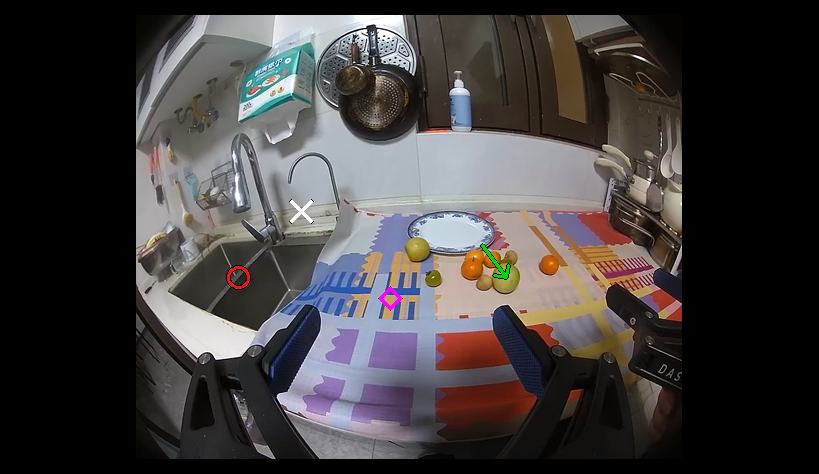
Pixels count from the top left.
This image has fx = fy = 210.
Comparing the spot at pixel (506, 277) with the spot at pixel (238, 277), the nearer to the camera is the spot at pixel (506, 277).
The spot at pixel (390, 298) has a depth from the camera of 0.348 m.
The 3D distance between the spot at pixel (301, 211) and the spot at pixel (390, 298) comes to 0.512 m.
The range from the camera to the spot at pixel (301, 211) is 0.665 m.
